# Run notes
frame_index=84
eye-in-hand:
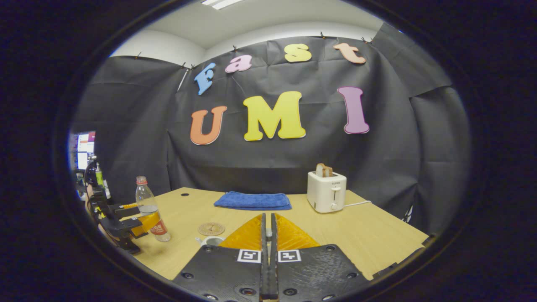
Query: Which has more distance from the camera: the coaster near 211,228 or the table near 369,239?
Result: the coaster
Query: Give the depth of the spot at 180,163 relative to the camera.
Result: about 94 cm
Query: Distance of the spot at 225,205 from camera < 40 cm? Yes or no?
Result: no
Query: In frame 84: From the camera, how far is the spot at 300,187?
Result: about 75 cm
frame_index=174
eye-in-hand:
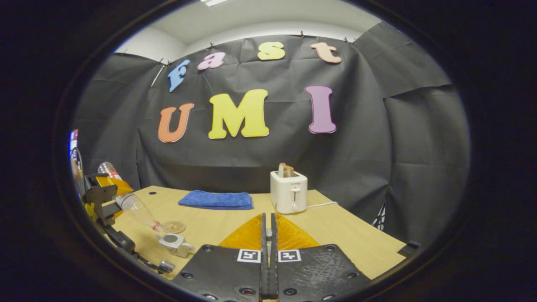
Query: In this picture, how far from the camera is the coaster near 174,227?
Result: about 35 cm
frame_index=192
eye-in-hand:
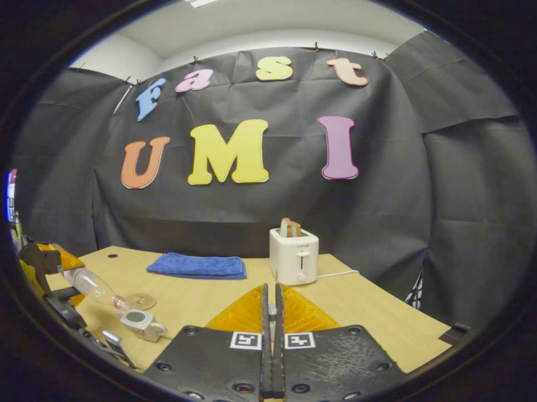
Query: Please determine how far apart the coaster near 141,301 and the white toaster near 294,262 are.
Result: about 44 cm
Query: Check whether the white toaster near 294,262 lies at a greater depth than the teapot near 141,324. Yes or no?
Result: yes
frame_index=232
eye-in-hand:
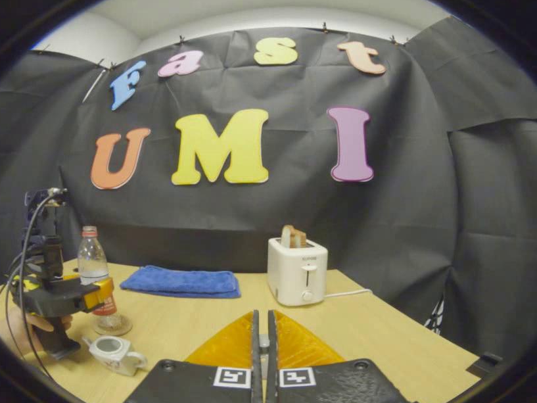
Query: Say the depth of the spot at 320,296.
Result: about 47 cm
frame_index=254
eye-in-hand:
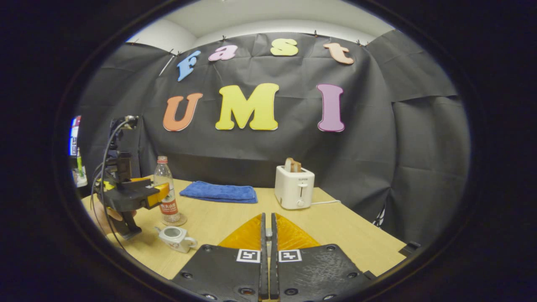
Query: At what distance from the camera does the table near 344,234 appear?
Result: about 29 cm
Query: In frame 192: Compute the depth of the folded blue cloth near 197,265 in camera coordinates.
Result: about 61 cm
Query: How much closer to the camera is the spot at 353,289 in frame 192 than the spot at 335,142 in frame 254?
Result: 23 cm
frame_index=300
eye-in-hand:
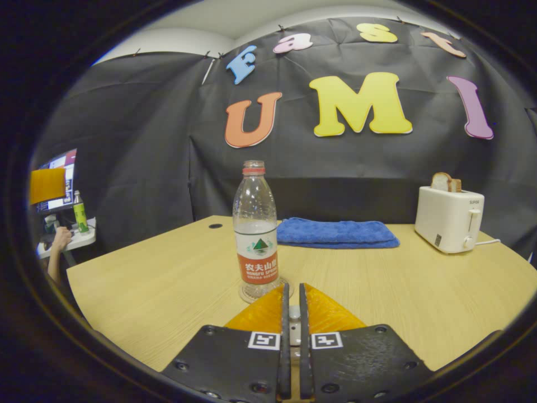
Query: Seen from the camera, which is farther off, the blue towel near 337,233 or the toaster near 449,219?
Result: the blue towel
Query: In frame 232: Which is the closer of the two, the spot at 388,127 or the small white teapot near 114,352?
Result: the small white teapot near 114,352
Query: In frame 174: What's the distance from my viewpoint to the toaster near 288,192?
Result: about 49 cm
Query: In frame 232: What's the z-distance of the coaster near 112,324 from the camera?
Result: about 28 cm
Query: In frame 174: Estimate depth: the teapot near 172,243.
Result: about 19 cm
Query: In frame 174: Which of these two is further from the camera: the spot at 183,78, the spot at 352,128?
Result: the spot at 183,78
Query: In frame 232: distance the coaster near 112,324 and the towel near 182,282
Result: about 30 cm
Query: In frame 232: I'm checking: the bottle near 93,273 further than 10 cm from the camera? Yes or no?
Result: yes
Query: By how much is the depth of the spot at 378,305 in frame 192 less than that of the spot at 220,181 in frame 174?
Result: 48 cm
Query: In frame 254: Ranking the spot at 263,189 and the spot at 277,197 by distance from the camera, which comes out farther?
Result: the spot at 263,189
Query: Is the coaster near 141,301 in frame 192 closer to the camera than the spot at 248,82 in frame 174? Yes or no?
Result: yes
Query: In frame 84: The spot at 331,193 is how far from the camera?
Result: about 46 cm
